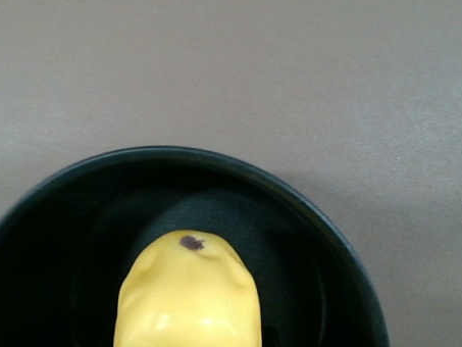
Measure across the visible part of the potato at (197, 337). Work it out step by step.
True span ≈ 4.8 cm
Edge pixels: (113, 337), (261, 337)
Span in the image = 261 − 113 = 148 px
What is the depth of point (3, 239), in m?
0.169
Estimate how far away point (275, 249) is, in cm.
21.7
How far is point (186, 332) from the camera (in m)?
0.118
